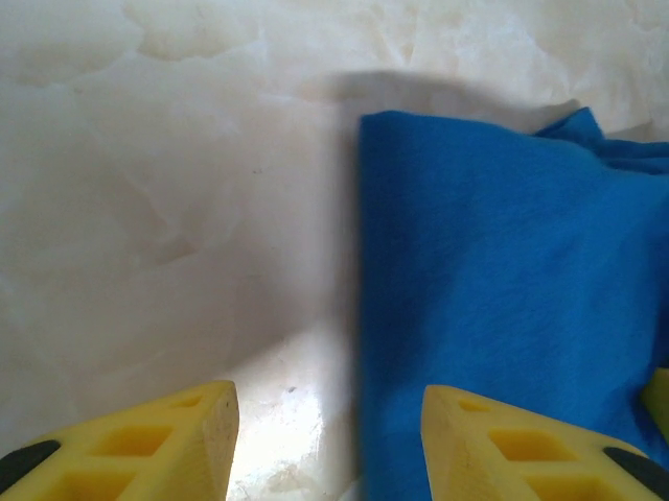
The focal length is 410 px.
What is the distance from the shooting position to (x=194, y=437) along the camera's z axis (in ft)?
0.222

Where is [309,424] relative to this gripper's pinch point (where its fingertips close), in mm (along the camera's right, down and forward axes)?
(-6, 14, 21)

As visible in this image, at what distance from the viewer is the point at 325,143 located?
0.112 metres

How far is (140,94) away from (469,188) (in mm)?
94

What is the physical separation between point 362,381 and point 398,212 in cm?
5.1

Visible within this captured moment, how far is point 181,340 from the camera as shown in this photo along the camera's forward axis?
3.77 inches

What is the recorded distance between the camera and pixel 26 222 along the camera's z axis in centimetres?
7.9

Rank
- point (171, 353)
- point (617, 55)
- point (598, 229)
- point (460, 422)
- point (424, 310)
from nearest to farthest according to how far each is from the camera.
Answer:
1. point (460, 422)
2. point (171, 353)
3. point (424, 310)
4. point (598, 229)
5. point (617, 55)

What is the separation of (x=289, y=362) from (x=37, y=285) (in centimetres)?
6.0

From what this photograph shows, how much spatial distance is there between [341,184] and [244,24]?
0.046 m

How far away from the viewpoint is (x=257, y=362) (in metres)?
0.106

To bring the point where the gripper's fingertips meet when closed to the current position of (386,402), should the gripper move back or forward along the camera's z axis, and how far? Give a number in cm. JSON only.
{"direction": "forward", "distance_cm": 2.9}

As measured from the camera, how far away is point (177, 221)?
0.094 m

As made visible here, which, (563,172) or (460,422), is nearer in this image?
(460,422)

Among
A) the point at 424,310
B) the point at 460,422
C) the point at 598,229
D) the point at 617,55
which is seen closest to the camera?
the point at 460,422

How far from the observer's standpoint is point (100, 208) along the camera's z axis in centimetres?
8.6

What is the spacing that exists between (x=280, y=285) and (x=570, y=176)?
0.367ft

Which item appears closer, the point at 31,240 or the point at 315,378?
the point at 31,240

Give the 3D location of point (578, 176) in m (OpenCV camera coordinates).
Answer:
(0.091, -0.028, 0.147)

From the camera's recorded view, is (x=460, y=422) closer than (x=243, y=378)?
Yes

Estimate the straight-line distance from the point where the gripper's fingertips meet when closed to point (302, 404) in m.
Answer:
0.022

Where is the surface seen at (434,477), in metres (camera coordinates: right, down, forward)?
(0.022, 0.047, 0.085)

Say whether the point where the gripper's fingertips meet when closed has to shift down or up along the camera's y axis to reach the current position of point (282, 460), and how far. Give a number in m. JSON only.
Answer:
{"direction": "down", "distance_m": 0.022}

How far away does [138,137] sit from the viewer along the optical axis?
8.9cm

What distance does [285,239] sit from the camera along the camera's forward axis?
4.24 inches

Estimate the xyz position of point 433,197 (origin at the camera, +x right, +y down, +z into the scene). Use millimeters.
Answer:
(31, -17, 122)

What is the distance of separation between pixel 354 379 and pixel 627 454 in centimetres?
7.1
